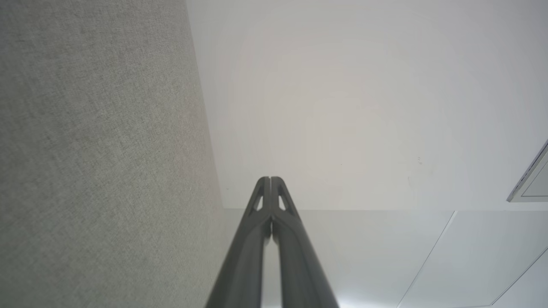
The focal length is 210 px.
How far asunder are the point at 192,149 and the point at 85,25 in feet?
0.652

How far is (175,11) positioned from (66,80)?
0.673 ft

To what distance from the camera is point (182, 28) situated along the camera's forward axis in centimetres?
29.8

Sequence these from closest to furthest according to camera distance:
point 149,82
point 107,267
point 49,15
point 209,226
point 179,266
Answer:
point 49,15 < point 107,267 < point 149,82 < point 179,266 < point 209,226

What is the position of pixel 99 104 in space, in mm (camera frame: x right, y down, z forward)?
(-128, -31, 152)

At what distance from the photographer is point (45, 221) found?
0.115m

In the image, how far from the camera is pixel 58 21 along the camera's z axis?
121 millimetres

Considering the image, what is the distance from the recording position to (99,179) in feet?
0.496

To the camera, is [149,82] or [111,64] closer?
[111,64]

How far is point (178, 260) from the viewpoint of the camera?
10.55 inches

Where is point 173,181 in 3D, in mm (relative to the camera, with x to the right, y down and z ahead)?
(-121, 43, 255)

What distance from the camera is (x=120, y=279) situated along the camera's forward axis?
0.171 m

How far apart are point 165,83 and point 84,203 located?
153 mm

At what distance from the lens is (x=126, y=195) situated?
0.178 m

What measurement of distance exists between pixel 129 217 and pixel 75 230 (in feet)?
0.159

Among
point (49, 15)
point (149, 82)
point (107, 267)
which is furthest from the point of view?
point (149, 82)

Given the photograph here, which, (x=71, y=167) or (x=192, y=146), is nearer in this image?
(x=71, y=167)

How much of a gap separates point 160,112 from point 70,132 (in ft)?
0.345

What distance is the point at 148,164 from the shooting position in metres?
0.207

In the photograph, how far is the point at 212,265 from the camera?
40.1 centimetres

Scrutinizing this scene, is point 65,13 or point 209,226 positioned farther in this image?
point 209,226

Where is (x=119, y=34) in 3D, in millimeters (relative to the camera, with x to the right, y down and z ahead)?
(-129, -94, 171)

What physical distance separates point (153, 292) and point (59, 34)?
24.4cm
